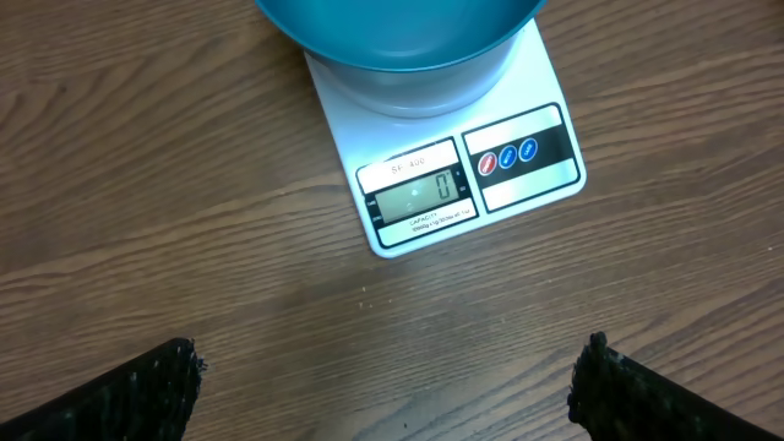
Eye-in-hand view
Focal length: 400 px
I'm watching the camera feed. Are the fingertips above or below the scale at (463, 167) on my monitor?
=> In the frame, the fingertips are below the scale at (463, 167).
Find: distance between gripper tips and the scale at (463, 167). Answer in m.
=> 0.185 meters away.
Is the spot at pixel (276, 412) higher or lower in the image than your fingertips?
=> The spot at pixel (276, 412) is lower in the image.
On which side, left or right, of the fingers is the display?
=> For the display, it's right.
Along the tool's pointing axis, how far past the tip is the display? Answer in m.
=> 0.171 meters along the approach axis.
